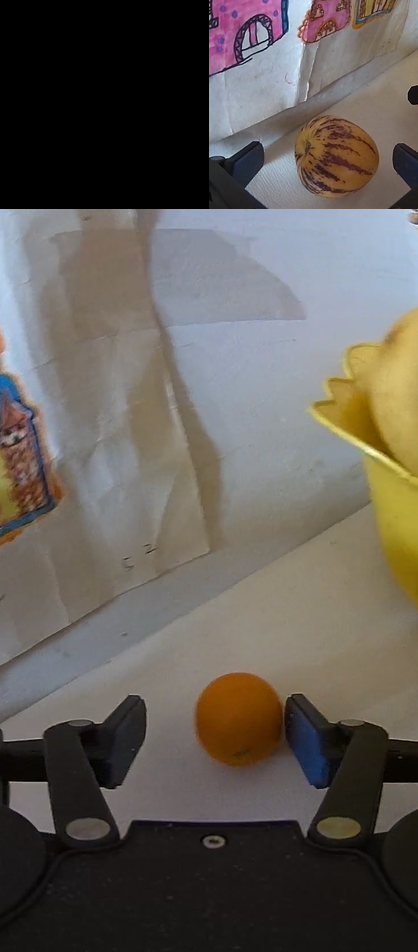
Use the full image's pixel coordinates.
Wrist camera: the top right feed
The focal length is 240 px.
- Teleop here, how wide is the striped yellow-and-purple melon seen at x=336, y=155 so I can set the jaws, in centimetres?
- 5.0 centimetres.
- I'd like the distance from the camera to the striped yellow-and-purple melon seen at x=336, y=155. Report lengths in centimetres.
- 12.4 centimetres.
